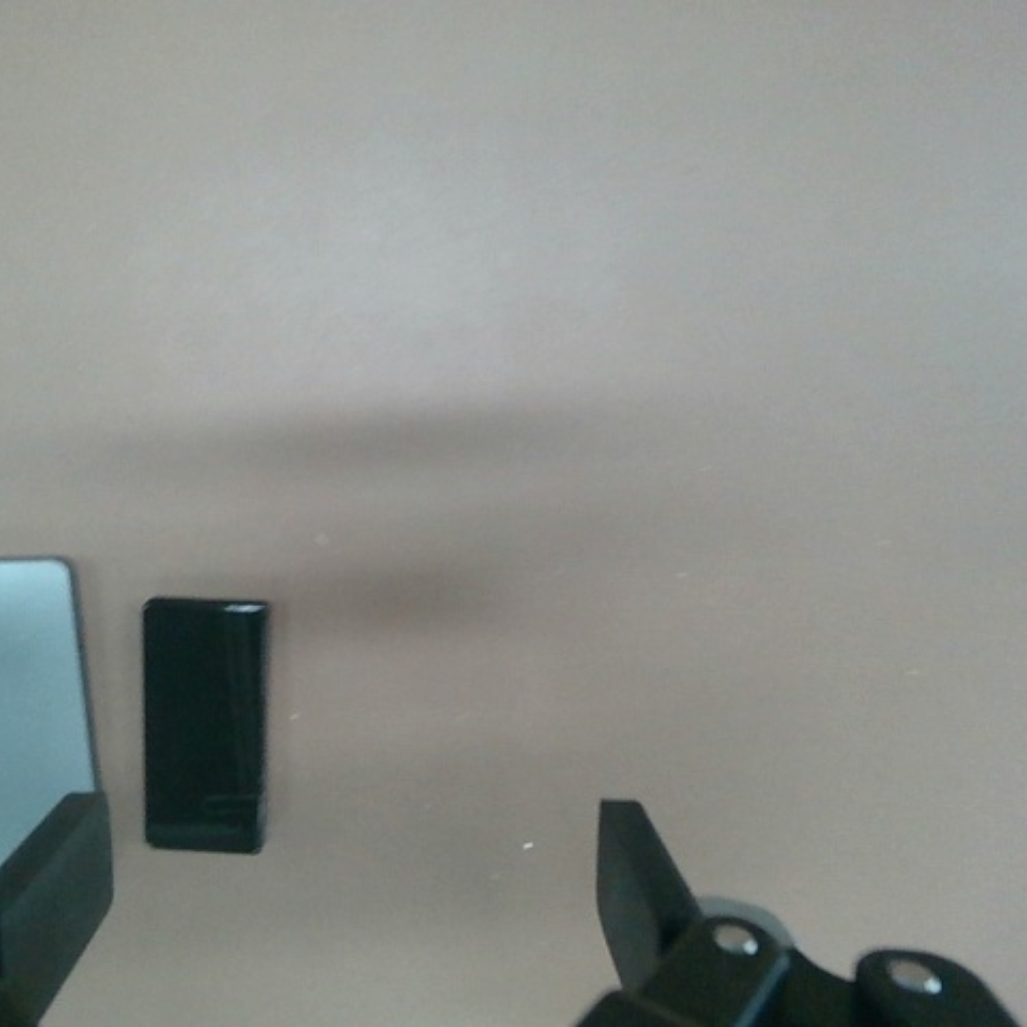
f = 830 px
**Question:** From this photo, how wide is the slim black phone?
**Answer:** It measures about 7.2 cm.

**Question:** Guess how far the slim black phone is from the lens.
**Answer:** 48.1 cm from the camera.

